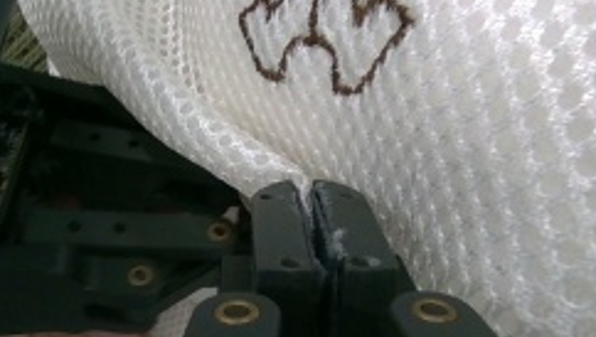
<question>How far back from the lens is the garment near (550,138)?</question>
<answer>100 millimeters.</answer>
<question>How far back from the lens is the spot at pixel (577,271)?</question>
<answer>83 millimeters.</answer>
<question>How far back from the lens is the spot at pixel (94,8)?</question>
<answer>155 millimeters.</answer>
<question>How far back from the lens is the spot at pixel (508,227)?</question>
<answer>89 millimeters.</answer>
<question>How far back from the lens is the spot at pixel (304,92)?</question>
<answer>132 millimeters.</answer>
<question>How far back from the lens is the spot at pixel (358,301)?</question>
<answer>76 millimeters.</answer>
